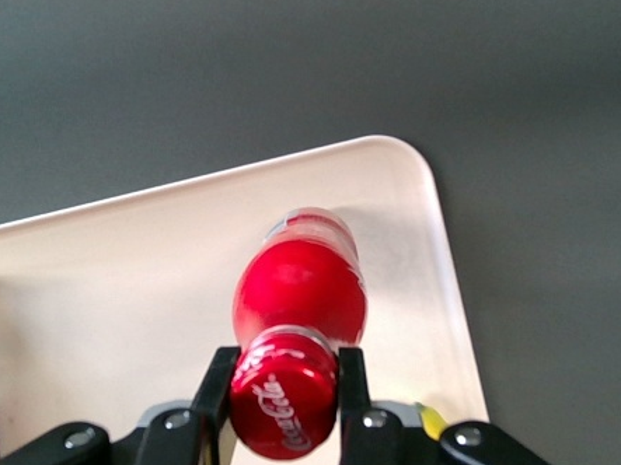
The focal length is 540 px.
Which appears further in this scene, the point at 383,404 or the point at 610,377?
the point at 610,377

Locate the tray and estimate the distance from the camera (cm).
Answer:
(114, 276), 35.4 cm

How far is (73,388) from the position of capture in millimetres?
363

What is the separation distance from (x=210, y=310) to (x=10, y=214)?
0.149 m

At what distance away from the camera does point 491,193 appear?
1.075 feet

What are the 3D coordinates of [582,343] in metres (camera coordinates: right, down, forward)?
(0.165, 0.067, 0.330)

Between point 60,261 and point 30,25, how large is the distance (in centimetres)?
15.7

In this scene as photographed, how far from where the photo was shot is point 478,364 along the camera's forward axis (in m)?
0.338

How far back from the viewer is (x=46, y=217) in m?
0.352

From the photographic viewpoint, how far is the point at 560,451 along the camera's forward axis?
1.108 feet

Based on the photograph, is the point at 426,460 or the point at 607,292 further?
the point at 607,292

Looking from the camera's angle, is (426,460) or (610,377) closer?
(426,460)

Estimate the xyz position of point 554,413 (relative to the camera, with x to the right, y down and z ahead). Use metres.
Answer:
(0.149, 0.111, 0.336)

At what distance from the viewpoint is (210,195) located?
1.126 feet

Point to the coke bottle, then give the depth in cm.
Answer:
[296,311], 16.6 cm

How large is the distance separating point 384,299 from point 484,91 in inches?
5.56

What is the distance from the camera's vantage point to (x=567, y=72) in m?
0.317

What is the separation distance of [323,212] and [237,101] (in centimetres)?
9.4

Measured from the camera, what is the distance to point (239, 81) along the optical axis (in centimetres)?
33.6
